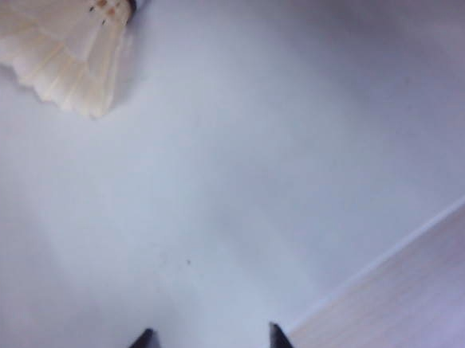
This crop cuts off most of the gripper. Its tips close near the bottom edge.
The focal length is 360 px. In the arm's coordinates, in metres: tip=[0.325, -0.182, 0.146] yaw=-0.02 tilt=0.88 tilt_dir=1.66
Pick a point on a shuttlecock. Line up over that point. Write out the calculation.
Shuttlecock: at (61, 45)
Spot straight below the gripper: (247, 334)
Offset right in the picture ≈ -0.081 m
Offset up in the picture ≈ 0.118 m
Picture right, in the arm's axes = (cos(yaw), sin(yaw)) = (cos(-0.02), sin(-0.02)) = (1.000, -0.020)
Picture up, in the arm's axes = (-sin(yaw), cos(yaw)) = (0.020, 1.000)
Move = offset right * picture right + offset up * picture up = -0.081 * (1.000, -0.020) + 0.118 * (0.020, 1.000) = (-0.079, 0.120) m
Goal = tip + move = (0.325, -0.182) + (-0.079, 0.120) = (0.246, -0.062) m
Length of the move = sqrt((-0.079)^2 + 0.120^2) = 0.144 m
Already lined up (within 0.02 m)? 0.144 >= 0.02, so no
